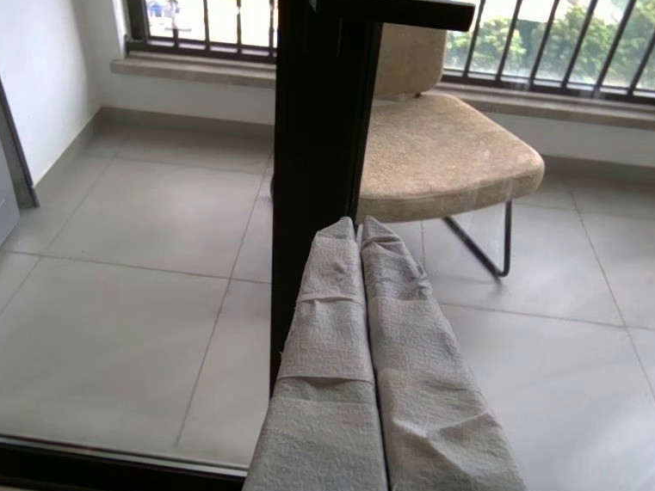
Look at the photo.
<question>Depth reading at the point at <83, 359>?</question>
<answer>1.46 metres</answer>
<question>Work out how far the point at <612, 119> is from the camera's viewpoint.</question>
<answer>2.15 metres</answer>
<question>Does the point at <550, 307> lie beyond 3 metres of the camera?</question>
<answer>no</answer>
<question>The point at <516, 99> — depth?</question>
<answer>2.16 metres</answer>
